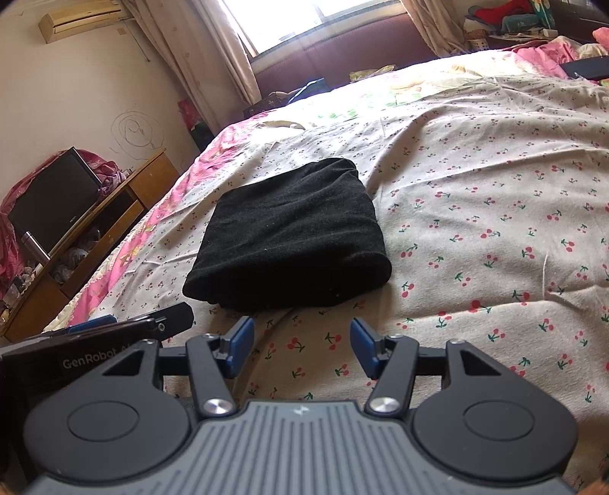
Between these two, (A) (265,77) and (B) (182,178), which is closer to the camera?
(B) (182,178)

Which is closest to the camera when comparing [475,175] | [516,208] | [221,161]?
[516,208]

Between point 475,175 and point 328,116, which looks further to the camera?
point 328,116

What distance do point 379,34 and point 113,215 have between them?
2101 mm

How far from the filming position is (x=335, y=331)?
0.233 metres

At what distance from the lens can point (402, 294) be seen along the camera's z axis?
0.224m

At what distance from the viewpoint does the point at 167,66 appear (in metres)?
2.064

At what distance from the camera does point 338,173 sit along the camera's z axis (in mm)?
354

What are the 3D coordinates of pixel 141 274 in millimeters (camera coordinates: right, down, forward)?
(-299, 36, 479)

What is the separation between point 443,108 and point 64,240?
1.758 meters

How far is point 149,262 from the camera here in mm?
498

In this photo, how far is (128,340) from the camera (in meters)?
0.114

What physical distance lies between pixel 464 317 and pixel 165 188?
5.350 ft

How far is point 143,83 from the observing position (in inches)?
73.40

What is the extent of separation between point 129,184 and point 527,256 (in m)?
1.590

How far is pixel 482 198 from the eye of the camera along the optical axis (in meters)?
0.245

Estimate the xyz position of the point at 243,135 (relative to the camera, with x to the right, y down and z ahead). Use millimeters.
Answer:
(-243, -523, 1146)
